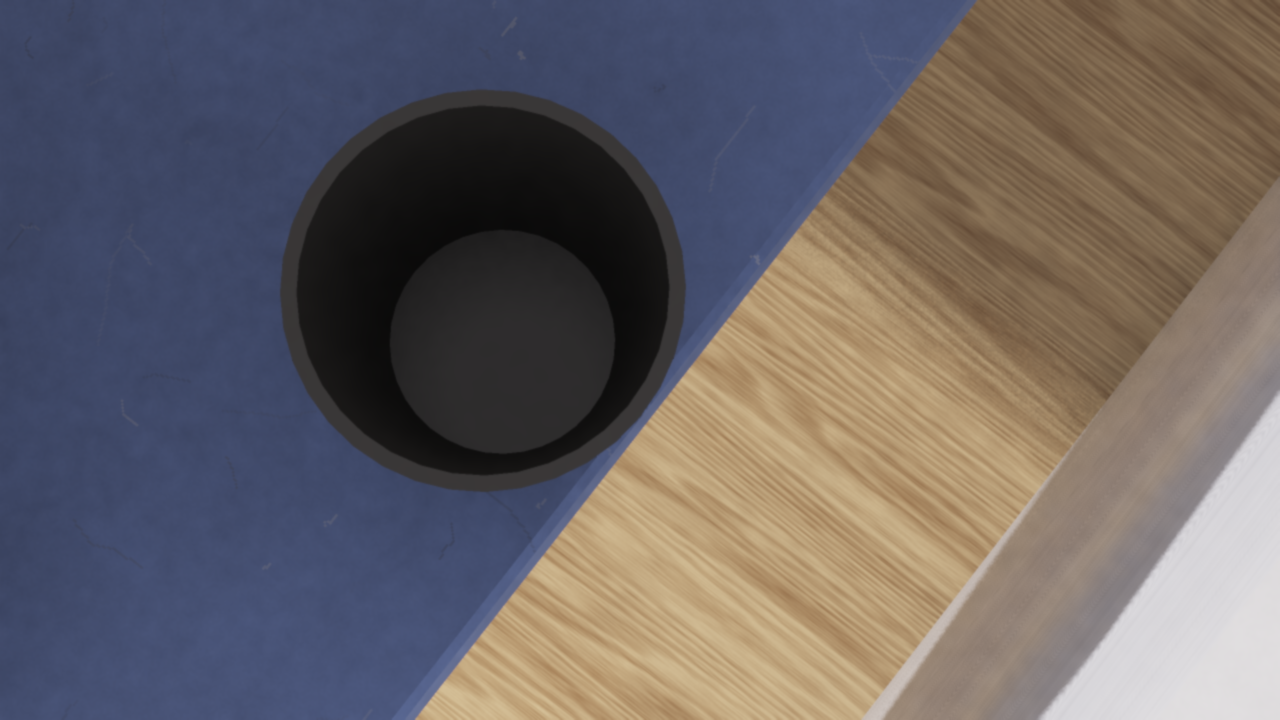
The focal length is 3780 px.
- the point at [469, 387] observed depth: 0.768 metres
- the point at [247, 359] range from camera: 0.773 metres
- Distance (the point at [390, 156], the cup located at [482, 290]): 0.072 metres
